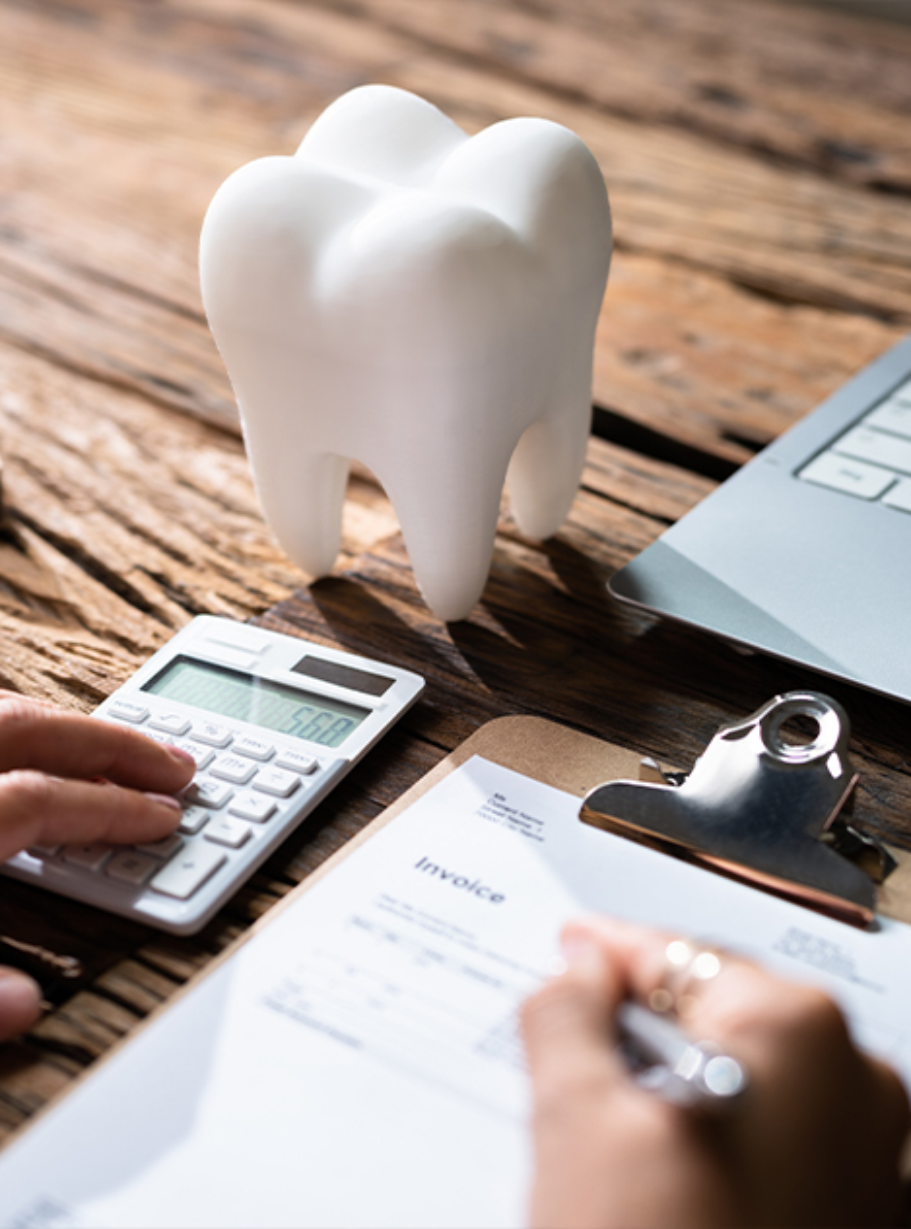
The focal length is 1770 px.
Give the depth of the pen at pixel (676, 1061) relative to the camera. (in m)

Estimated at 0.33 metres.

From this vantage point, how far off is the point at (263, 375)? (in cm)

47 centimetres, roughly.

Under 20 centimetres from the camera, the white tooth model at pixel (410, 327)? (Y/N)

N

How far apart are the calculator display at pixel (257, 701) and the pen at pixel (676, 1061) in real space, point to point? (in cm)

Close to 17 centimetres.

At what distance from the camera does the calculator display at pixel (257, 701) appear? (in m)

That's 0.46 metres.

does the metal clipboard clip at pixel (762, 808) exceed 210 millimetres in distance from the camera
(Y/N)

Y

